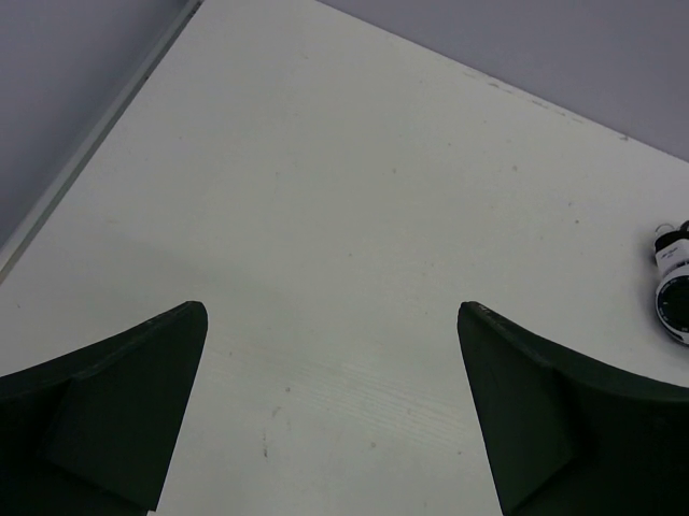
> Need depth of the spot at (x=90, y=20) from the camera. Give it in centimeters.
41.5
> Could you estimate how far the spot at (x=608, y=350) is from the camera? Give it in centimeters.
48.7
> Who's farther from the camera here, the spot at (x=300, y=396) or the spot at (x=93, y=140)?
spot at (x=93, y=140)
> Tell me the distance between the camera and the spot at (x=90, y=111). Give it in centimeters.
45.3
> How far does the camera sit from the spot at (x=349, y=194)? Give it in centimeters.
48.5
